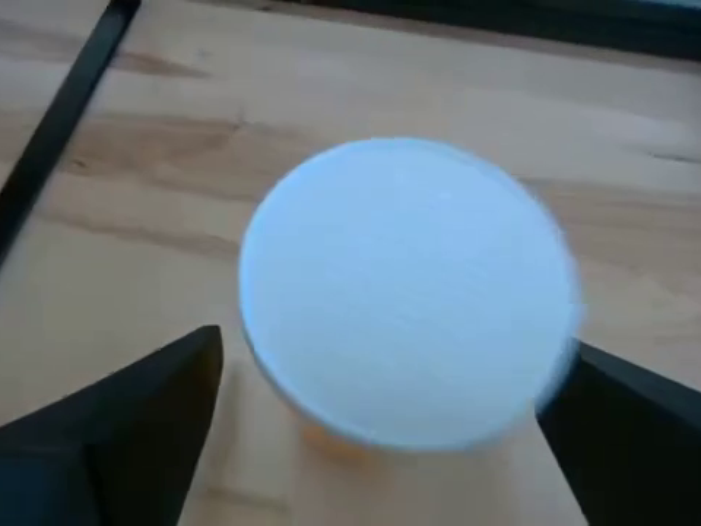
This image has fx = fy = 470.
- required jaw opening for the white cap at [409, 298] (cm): 4.8
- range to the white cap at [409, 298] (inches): 2.5
